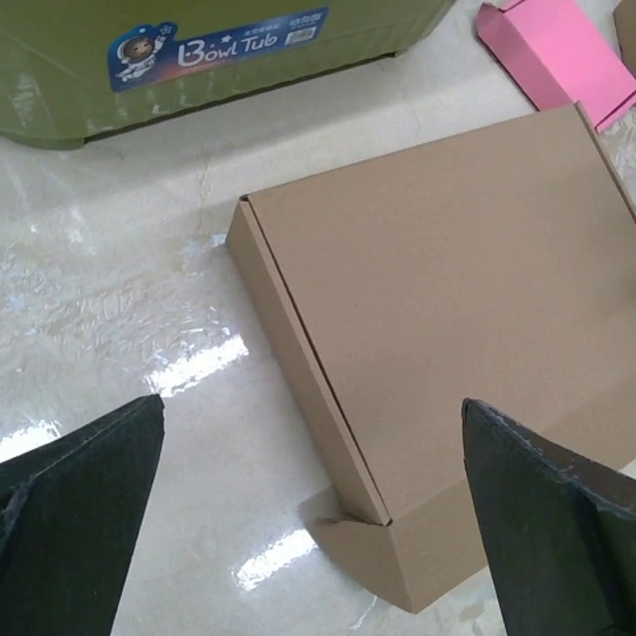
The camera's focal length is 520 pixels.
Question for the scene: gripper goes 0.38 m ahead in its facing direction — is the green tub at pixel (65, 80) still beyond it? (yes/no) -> no
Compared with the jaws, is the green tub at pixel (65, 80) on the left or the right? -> From what I can see, left.
